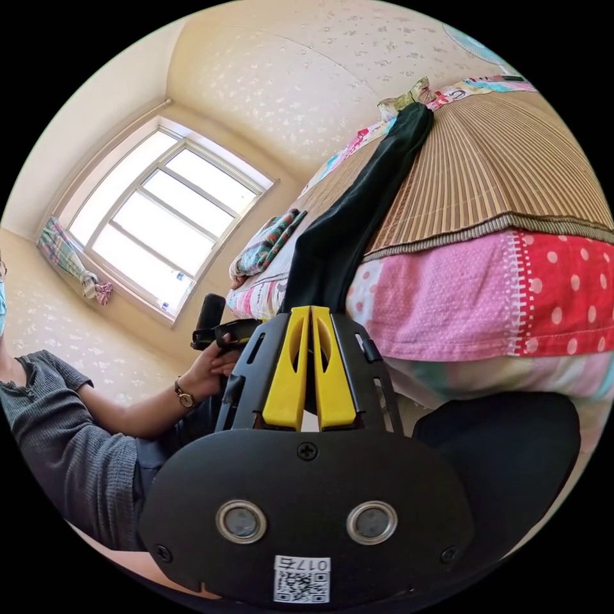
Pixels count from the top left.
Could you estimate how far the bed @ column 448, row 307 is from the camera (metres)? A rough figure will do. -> About 0.12 m from the camera.
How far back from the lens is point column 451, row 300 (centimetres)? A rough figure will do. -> Somewhere near 12 cm.
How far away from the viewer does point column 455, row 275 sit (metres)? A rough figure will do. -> Roughly 0.12 m from the viewpoint.
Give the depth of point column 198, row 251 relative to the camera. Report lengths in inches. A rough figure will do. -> It's roughly 80 in from the lens.
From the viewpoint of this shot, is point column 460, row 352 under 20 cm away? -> yep
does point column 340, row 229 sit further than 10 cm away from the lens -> yep
